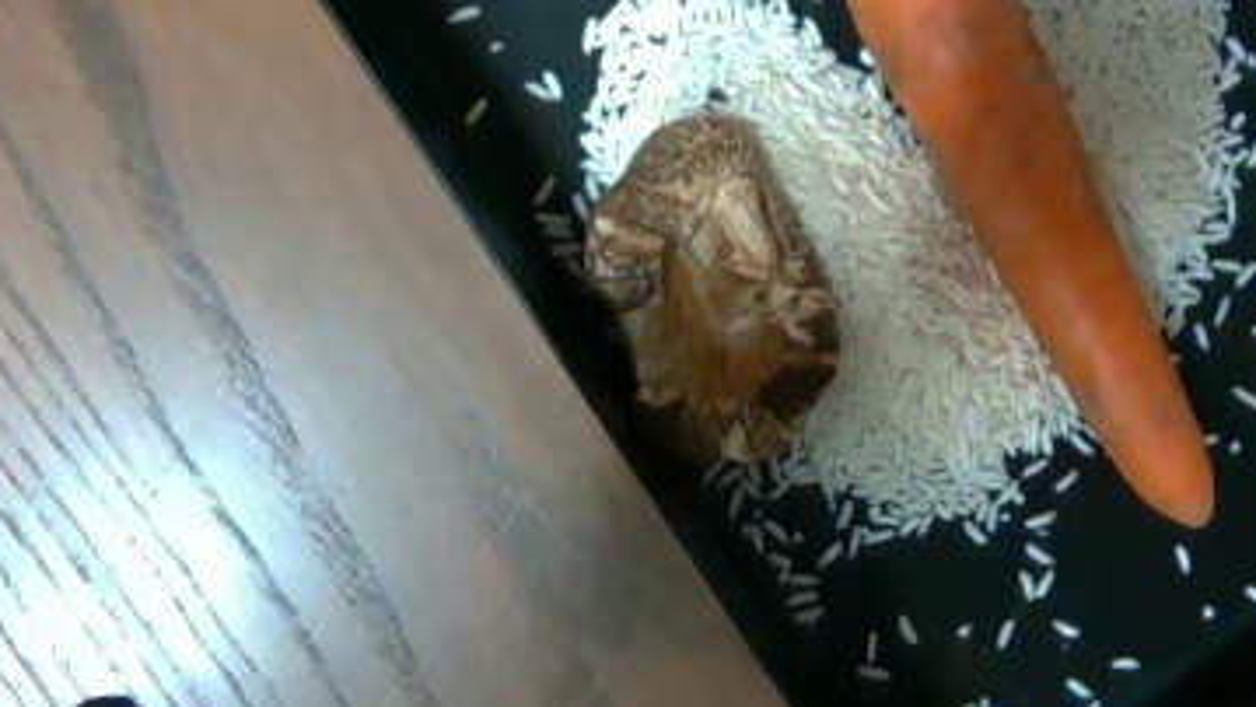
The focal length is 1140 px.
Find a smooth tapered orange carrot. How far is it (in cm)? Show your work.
Location: (939, 5)
Endpoints: (987, 248), (1094, 188)
Apparent size = √((1094 − 987)² + (248 − 188)²) = 123 px
Actual size ≈ 2.3 cm
Distance = focal length × actual size / apparent size = 1140 × 2.3 / 123 = 21.3 cm
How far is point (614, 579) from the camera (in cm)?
23.6
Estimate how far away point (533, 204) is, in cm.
22.6
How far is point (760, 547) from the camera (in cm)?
23.7
